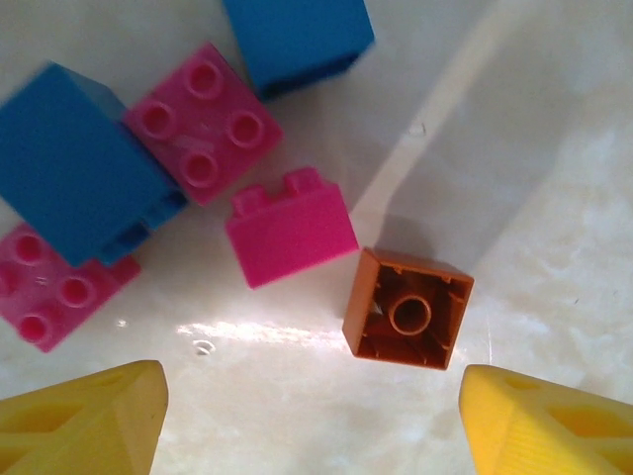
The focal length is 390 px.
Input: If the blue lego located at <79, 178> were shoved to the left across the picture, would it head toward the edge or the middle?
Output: The edge
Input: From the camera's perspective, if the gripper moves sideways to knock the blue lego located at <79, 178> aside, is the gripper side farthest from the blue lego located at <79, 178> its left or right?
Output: Right
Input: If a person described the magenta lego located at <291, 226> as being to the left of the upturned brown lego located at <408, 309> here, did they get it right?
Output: Yes
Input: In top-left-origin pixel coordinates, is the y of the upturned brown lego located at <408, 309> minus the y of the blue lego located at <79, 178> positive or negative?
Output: Positive
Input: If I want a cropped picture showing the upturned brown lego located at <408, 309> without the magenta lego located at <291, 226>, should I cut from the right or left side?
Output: Left
